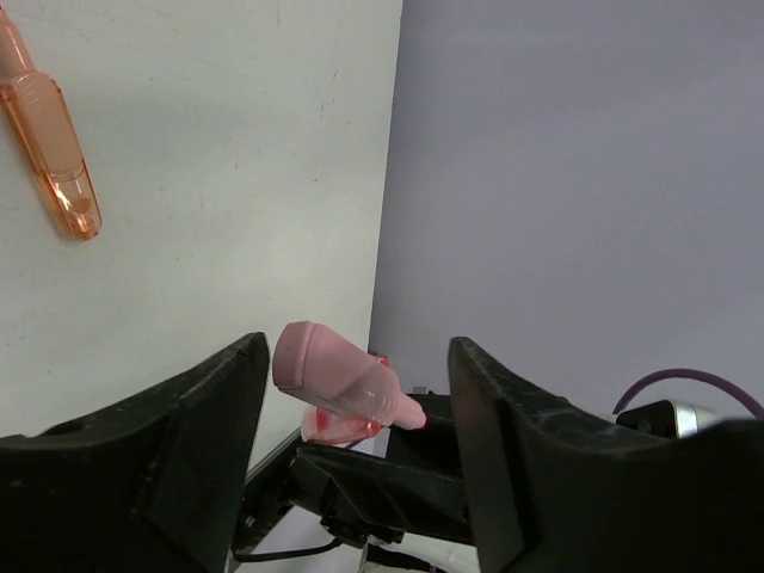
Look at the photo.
remaining end effector advance to the orange marker at column 32, row 102 in centimeters? A rough figure will do. Digits only. 13
What lateral correction lines the TCP up with the orange marker at column 32, row 102 in centimeters? A rough figure will do. Digits only. Positive means right. -16
How far would my fingertips travel in a straight line to get to the pink marker at column 322, row 369 in centimeters? A rough figure will do. Digits only. 2
